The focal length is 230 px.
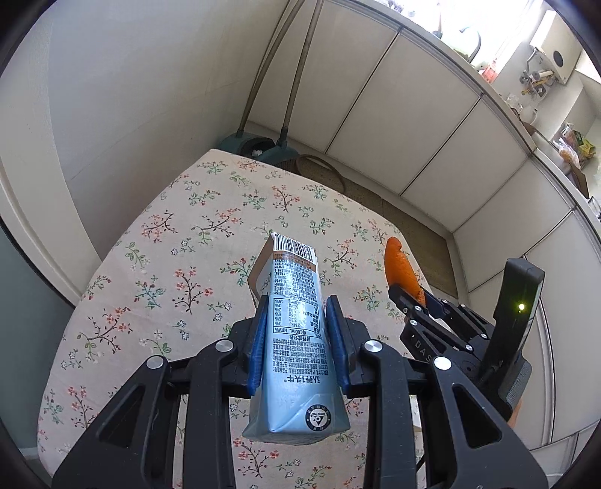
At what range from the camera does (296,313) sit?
0.105 m

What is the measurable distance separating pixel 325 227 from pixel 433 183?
0.800 m

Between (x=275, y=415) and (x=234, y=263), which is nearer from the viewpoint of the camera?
(x=275, y=415)

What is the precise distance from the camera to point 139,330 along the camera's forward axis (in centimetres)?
20.1

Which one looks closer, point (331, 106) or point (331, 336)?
point (331, 336)

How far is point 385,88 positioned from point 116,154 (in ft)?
2.799

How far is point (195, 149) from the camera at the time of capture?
2.026ft

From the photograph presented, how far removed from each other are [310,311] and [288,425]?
0.056m

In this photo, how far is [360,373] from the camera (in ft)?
0.229

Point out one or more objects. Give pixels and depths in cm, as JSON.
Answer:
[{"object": "drink carton", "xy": [297, 331], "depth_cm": 9.7}]

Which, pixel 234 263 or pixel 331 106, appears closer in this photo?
pixel 234 263

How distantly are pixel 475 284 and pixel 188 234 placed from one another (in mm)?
1076

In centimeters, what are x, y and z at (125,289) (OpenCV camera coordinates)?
(-21.0, 5.2, 21.6)

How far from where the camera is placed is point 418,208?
1.042 meters

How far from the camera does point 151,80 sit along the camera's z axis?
0.278m

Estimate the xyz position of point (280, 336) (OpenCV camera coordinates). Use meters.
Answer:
(-0.008, 0.038, 0.093)

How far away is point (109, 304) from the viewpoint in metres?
0.197

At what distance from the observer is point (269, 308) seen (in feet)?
0.340
